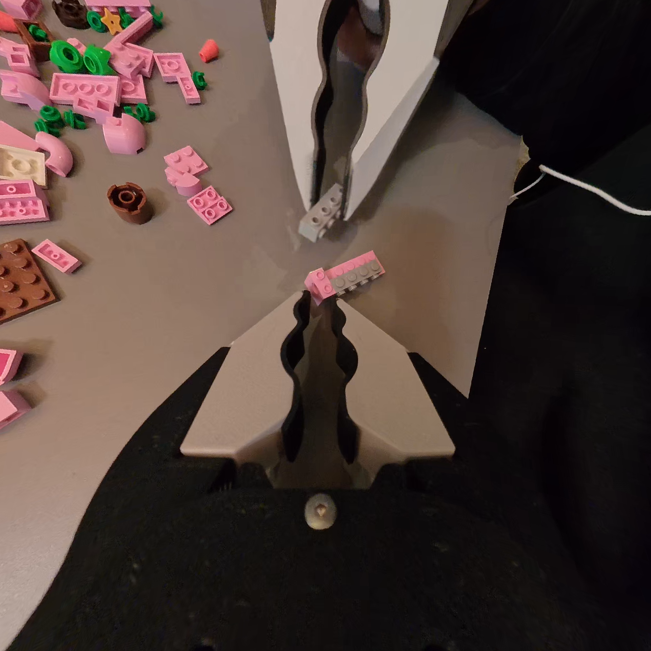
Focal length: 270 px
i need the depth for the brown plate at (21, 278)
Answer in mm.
118 millimetres
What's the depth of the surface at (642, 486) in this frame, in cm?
11.2 centimetres
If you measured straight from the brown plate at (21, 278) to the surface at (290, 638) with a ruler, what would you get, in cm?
16.3 centimetres
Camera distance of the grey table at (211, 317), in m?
0.138 metres
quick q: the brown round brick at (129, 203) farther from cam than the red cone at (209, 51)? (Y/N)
N
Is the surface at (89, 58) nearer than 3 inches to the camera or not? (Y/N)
N
